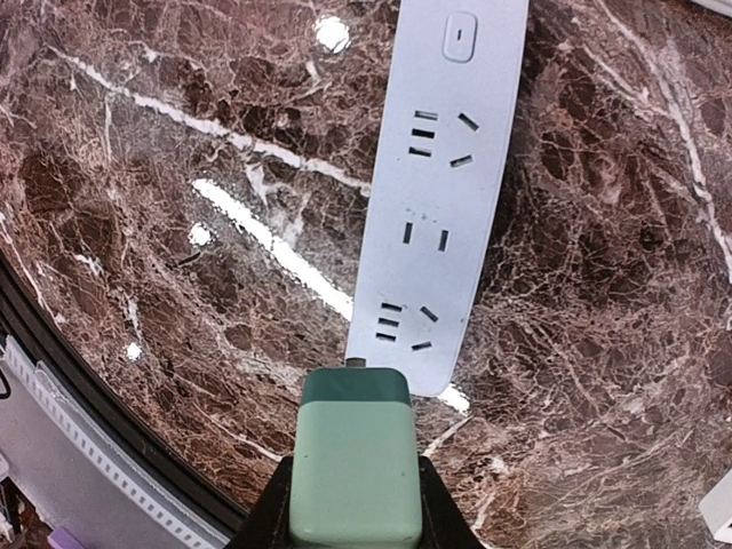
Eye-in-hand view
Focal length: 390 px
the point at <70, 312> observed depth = 0.24 meters.
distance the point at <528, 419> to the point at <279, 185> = 0.17 meters.
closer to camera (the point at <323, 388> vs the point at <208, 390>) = The point at <323, 388>.
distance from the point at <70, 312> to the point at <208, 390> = 0.13 meters.
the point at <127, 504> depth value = 0.30 meters.
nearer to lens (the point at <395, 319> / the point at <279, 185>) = The point at <395, 319>.
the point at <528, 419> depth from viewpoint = 0.18 meters.
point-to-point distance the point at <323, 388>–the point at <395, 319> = 0.06 meters.
